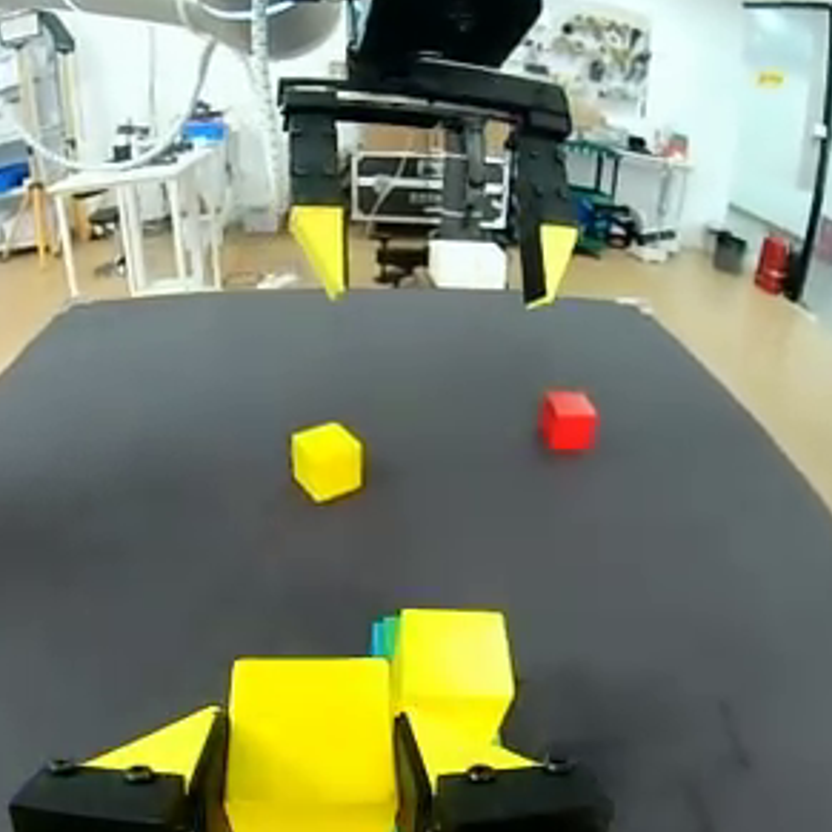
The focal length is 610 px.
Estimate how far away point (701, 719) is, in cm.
22.4
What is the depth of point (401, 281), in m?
2.791
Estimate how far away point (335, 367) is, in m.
0.487
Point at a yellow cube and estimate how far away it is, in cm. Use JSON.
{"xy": [324, 453], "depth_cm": 34.2}
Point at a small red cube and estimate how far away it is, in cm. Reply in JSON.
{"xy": [573, 418], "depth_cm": 37.9}
